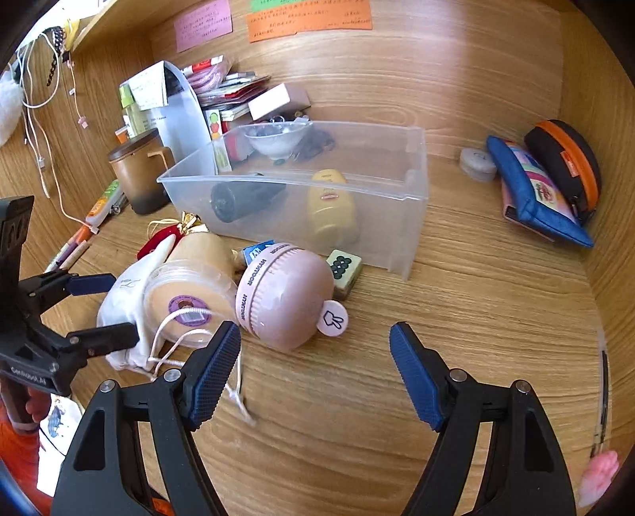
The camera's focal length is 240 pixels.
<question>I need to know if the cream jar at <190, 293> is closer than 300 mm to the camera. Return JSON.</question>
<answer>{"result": true}</answer>
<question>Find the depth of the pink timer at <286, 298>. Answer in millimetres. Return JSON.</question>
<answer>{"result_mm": 121}</answer>
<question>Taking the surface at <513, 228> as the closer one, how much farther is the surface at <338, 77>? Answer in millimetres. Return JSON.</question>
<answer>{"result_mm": 89}</answer>
